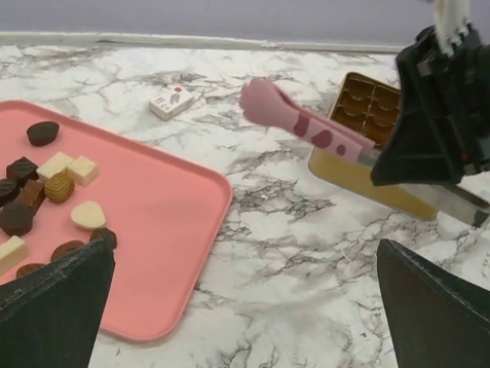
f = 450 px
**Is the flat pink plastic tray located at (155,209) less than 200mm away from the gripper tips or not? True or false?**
false

